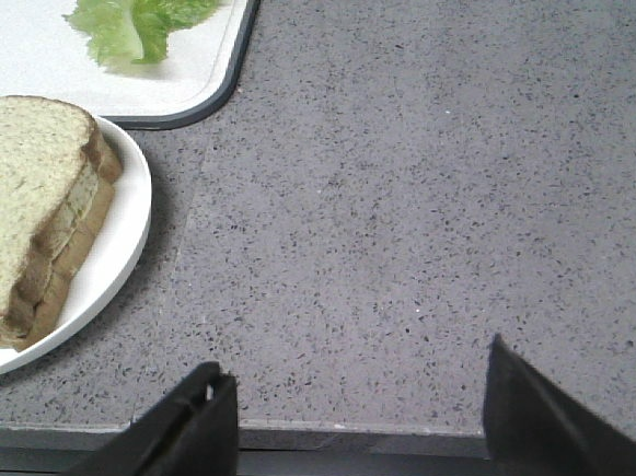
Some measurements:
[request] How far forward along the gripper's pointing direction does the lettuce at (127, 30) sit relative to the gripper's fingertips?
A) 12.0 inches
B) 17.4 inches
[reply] A
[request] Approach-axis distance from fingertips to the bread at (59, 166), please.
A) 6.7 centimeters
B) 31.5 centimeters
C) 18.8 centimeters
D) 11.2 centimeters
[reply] C
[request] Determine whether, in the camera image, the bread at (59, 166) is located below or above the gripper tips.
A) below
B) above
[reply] B
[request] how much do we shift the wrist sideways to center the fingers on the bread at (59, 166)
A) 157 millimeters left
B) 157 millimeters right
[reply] A
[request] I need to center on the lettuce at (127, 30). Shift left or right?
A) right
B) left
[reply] B
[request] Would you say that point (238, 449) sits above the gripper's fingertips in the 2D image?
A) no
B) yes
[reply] A
